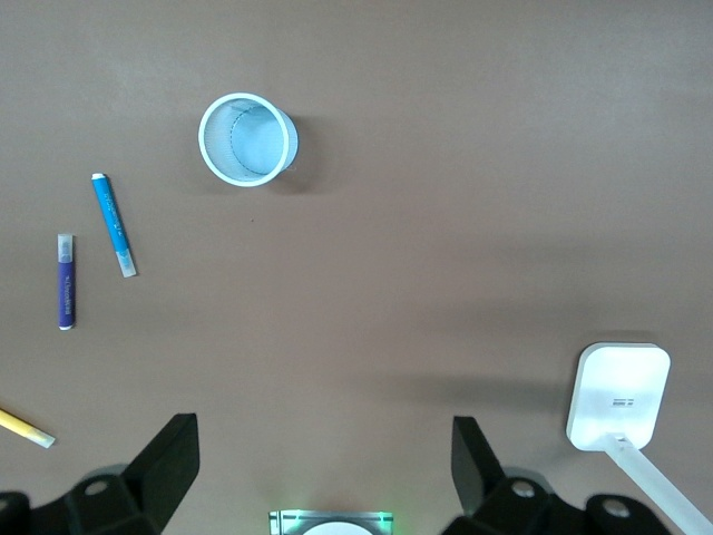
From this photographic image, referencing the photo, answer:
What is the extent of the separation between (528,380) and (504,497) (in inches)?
21.99

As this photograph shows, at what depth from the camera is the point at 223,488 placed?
0.662 metres

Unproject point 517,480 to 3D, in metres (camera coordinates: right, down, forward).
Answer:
(0.040, 0.053, 0.108)

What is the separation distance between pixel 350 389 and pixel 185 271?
0.911 feet

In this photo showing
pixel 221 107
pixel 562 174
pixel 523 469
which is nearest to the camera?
pixel 221 107

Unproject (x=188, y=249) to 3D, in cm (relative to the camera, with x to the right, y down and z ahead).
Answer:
(-22.0, -2.6, 55.6)

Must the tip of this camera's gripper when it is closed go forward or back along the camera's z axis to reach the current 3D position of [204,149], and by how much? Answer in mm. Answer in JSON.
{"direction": "forward", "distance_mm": 267}

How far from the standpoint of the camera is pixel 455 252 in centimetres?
55.8

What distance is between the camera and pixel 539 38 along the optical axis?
1.599ft

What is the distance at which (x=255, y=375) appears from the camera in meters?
0.607

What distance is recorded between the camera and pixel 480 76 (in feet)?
1.637

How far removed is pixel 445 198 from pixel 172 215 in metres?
0.345

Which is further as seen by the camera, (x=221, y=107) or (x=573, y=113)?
(x=573, y=113)

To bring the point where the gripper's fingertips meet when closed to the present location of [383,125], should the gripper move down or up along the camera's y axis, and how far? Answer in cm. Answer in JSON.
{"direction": "up", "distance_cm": 23.1}

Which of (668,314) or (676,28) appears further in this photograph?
(668,314)

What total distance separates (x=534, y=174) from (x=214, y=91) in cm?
39.8

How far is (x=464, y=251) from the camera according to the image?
55.8 centimetres

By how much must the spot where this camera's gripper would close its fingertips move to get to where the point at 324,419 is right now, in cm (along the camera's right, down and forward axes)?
(-4.0, 15.9, 46.4)

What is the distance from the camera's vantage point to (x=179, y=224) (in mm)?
547

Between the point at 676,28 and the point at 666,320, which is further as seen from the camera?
the point at 666,320

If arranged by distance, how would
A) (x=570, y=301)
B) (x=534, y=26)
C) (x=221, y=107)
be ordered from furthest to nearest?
(x=570, y=301) → (x=534, y=26) → (x=221, y=107)

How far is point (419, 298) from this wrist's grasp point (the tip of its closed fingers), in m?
0.422

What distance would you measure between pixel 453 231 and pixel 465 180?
0.065 metres

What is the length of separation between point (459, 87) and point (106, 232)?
474mm

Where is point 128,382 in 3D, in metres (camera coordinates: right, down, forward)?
(-0.329, 0.162, 0.611)

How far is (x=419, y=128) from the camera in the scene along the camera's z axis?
0.515 meters

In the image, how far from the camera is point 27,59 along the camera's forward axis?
19.42 inches
